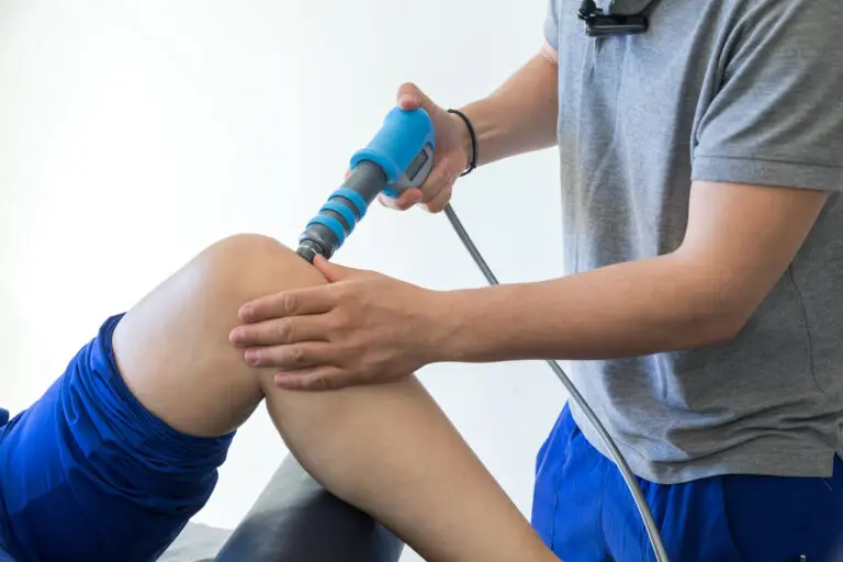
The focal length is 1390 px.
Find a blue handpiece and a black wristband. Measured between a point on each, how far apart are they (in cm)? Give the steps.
Blue handpiece: pixel (373, 178), depth ≈ 123.4 cm
Black wristband: pixel (472, 142), depth ≈ 142.2 cm
Offset across the image ≈ 10.8 cm
Depth offset = 142.2 − 123.4 = 18.8 cm
Straight-line distance = √(offset across the image² + depth offset²) = √(10.8² + 18.8²) = 21.7 cm
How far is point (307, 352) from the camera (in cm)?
111.2
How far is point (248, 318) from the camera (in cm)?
111.4
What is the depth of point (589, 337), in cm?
109.3
